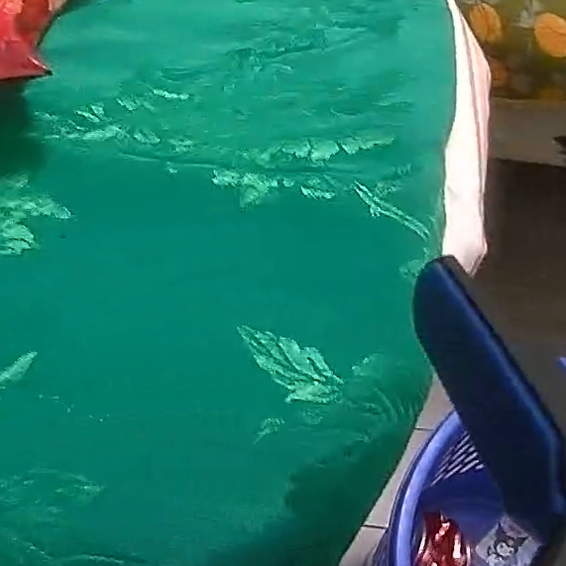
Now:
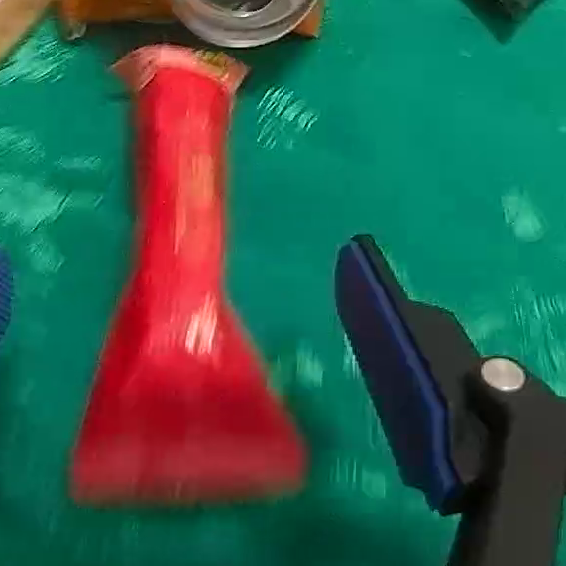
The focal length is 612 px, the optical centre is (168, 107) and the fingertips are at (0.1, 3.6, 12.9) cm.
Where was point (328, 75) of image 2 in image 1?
[116, 2]
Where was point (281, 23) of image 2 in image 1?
out of view
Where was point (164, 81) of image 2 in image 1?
out of view
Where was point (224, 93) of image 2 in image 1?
out of view
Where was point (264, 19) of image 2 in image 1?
out of view
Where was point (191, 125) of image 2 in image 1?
out of view
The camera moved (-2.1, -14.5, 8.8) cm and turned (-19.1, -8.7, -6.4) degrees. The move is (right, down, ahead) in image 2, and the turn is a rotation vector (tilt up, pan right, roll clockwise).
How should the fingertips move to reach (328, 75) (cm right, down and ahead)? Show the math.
Match in image 1: (116, 2)
Lens distortion: small
With the camera's turn undone = (116, 2) rotated by (19.1, 8.7, 6.4) degrees = (235, -230)
Shift in y = -230 - 75 = -305 px
Pixels from centre = -230 - 107 = -337 px
Depth = (focal length · move down - pixels from centre · move ahead) / shift = (612 · (-14.5) - (-337) · 8.8) / (-305) = (-8874 - (-2965.6)) / (-305) = -5908.4 / (-305) = 19.4 cm
Right of the camera ≈ 5.2 cm
Down from the camera ≈ -1.0 cm
From the fingertips = (right, down, depth) - fingertips = (5.2, -1.0, 19.4) - (0.1, 3.6, 12.9) = (5.1, -4.6, 6.5) cm
Between the fingers? no
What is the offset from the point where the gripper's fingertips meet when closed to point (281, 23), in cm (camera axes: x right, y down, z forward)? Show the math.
Match in image 1: out of view, so can't triangulate
Depth by eye ≈ 17.5 cm
Right of the camera = (x - centre x) · depth / focal length = (281 - 168) · 17.5 / 612 = 3.2 cm
Down from the camera = (y - centre y) · depth / focal length = (23 - 107) · 17.5 / 612 = -2.4 cm
From the fingertips = (right, down, depth) - fingertips = (3.2, -2.4, 17.5) - (0.1, 3.6, 12.9) = (3.1, -6.0, 4.6) cm
Between the fingers? no
